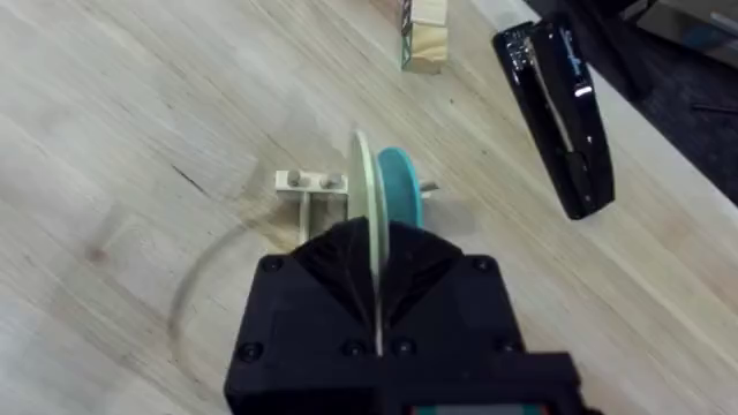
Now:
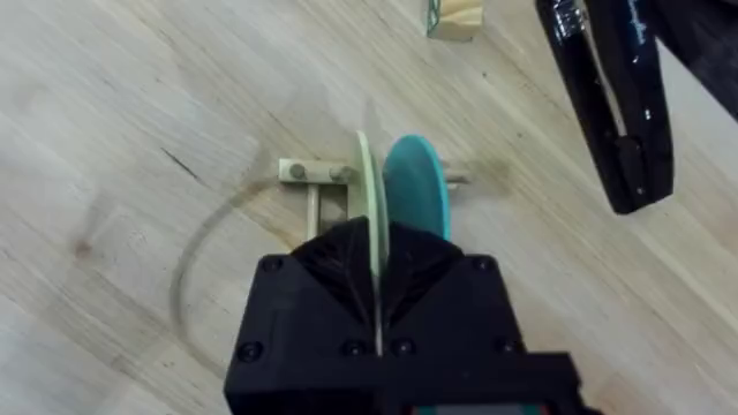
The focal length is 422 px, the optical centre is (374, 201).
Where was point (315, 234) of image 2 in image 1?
[309, 238]
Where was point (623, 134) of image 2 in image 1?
[571, 150]
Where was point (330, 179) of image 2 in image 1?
[320, 188]
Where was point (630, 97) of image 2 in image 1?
[573, 120]
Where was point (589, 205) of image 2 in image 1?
[547, 213]
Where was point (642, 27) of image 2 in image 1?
[577, 61]
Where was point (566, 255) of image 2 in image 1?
[529, 257]
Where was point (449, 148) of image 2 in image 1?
[423, 164]
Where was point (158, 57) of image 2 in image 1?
[170, 86]
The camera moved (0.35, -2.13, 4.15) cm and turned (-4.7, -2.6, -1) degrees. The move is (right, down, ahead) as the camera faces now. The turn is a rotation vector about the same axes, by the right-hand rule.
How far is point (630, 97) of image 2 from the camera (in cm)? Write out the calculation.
Match in image 1: (573, 120)
Lens distortion: small
With the camera's turn undone = (573, 120) rotated by (4.7, 2.6, 1) degrees = (603, 85)
Disparity in x = 603 − 630 = -27 px
Pixels from centre = 603 − 374 = 229 px
Depth = (focal length × move right − pixels from centre × move ahead) ÷ disparity = (422 × 0.35 − 229 × 4.15) ÷ (-27) = (147.7 − 950.35) ÷ (-27) = -802.65 ÷ (-27) = 29.7 cm
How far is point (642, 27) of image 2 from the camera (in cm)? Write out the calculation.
Match in image 1: (577, 61)
Lens distortion: small
With the camera's turn undone = (577, 61) rotated by (4.7, 2.6, 1) degrees = (611, 21)
Disparity in x = 611 − 642 = -31 px
Pixels from centre = 611 − 374 = 237 px
Depth = (focal length × move right − pixels from centre × move ahead) ÷ disparity = (422 × 0.35 − 237 × 4.15) ÷ (-31) = (147.7 − 983.55) ÷ (-31) = -835.85 ÷ (-31) = 27.0 cm
